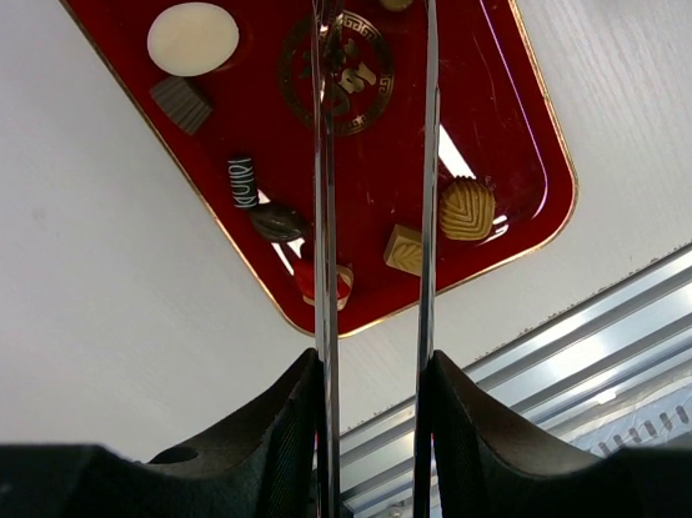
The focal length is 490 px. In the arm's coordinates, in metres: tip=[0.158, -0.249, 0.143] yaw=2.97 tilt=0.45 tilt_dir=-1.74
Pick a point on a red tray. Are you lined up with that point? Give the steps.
Red tray: at (499, 121)
Where the gripper would land: (376, 235)
Error right in the image ≈ 0.060 m
Error up in the image ≈ 0.060 m
Image right, in the arm's axes = (cos(yaw), sin(yaw)) = (cos(2.97), sin(2.97)) = (-0.985, 0.171)
Image up, in the arm's axes = (-sin(yaw), cos(yaw)) = (-0.171, -0.985)
Move = error right * image right + error up * image up = 0.060 * (-0.985, 0.171) + 0.060 * (-0.171, -0.985) = (-0.069, -0.049) m
New position = tip + move = (0.158, -0.249) + (-0.069, -0.049) = (0.089, -0.298) m
Distance to move = sqrt((-0.069)^2 + (-0.049)^2) = 0.085 m
Lined up (within 0.02 m)? 0.085 >= 0.02, so no
